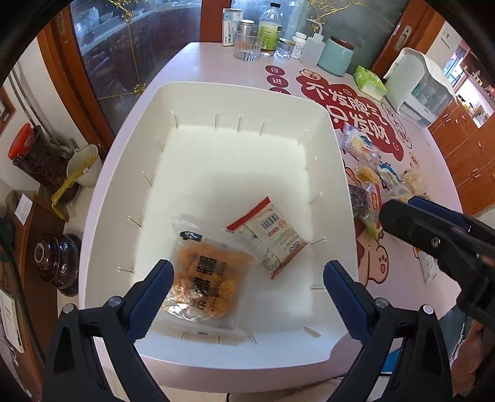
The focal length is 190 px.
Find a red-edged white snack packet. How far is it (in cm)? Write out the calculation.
Position in the image: (262, 228)
Edges: (247, 213), (290, 261)
Apparent size = √((290 - 247)² + (261 - 213)²) = 64 px
Real size ≈ 7.7 cm
Depth = focal length · real size / apparent size = 190 · 7.7 / 64 = 22.9 cm
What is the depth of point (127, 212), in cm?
17.9
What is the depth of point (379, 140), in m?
0.369
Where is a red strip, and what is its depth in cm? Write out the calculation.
Position in the image: (251, 214)
Edges: (228, 230), (269, 199)
Apparent size = √((269 - 228)² + (230 - 199)²) = 51 px
Real size ≈ 6.6 cm
Depth = focal length · real size / apparent size = 190 · 6.6 / 51 = 24.6 cm
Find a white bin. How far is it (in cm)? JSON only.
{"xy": [207, 151], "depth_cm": 26.7}
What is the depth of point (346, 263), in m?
0.161
